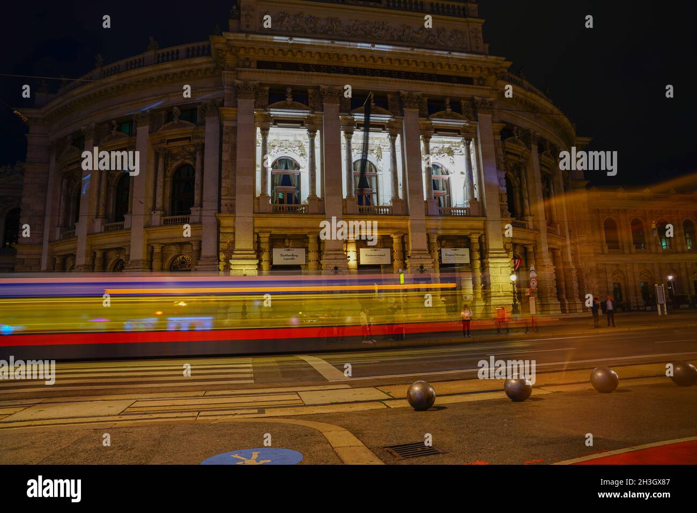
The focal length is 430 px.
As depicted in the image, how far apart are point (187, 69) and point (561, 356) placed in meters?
33.2

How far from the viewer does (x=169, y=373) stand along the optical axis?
12242 mm

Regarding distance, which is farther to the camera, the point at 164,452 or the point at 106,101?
the point at 106,101

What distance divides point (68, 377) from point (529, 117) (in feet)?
138

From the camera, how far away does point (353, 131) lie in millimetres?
32219

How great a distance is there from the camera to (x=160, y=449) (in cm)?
517

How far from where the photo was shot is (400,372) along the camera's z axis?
446 inches

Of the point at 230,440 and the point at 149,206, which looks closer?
the point at 230,440

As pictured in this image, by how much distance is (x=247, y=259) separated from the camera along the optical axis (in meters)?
28.2

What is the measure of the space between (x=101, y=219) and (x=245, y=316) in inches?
986

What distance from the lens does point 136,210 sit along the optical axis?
109 ft

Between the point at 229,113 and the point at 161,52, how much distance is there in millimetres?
10141

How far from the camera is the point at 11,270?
1597 inches

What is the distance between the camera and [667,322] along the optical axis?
25.1m

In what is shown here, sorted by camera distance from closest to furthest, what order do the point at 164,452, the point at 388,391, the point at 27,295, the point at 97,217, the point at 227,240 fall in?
the point at 164,452 → the point at 388,391 → the point at 27,295 → the point at 227,240 → the point at 97,217

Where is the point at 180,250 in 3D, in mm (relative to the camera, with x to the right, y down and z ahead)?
(-12880, -495, 32906)

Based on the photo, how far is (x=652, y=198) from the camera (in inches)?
2164

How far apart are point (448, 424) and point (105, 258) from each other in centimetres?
3555

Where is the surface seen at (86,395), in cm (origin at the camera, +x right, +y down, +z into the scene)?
(-554, 295, 905)

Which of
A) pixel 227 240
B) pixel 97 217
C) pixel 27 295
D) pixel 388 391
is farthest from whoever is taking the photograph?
pixel 97 217

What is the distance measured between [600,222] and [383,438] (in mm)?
57982

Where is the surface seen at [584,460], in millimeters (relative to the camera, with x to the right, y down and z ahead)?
(2373, 2047, 4301)

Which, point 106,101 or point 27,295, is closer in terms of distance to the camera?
point 27,295
